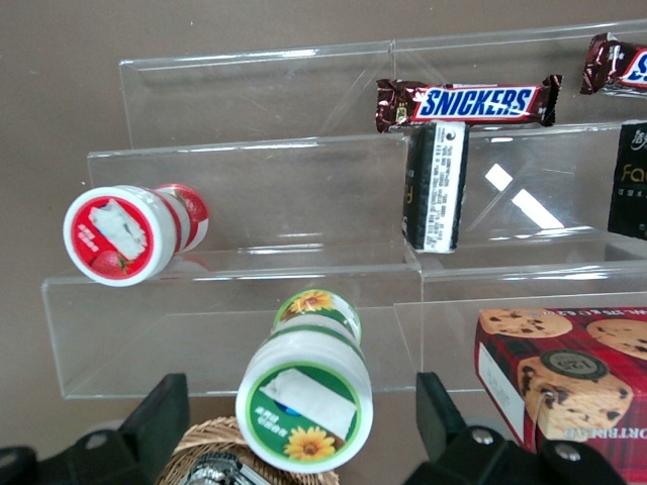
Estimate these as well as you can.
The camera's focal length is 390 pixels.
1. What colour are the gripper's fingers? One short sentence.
The gripper's fingers are black.
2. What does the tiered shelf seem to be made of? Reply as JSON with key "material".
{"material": "clear plastic"}
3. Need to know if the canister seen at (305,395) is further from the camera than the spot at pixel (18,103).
No
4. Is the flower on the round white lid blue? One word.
Yellow
